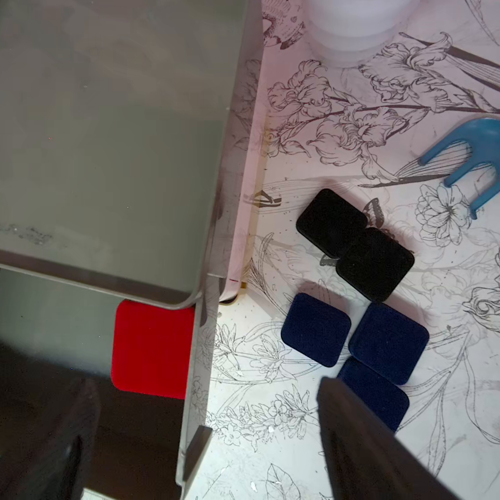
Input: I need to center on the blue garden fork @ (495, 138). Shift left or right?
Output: Confirmed: right.
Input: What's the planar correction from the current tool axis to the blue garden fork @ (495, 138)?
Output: It's 29.3 cm right and 2.5 cm up in the gripper's frame.
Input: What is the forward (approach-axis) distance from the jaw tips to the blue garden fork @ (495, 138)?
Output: 25.2 cm.
